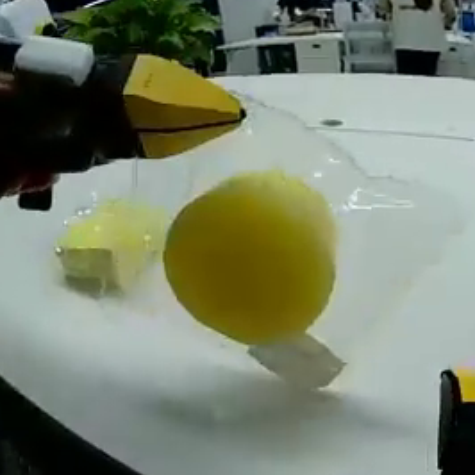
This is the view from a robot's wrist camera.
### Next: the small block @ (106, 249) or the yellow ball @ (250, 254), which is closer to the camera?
the yellow ball

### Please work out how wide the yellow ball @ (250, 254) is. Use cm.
approximately 7.3cm

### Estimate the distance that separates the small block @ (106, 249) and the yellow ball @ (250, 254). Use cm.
approximately 18.8cm

